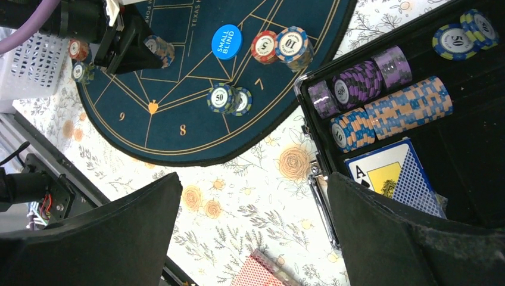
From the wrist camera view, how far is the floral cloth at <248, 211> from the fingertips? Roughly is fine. The fingertips are 9 in from the floral cloth at <248, 211>.
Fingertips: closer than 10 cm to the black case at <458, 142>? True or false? false
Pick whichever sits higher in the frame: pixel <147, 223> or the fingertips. In the frame, the fingertips appear higher than pixel <147, 223>.
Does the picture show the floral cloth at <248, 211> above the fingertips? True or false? False.
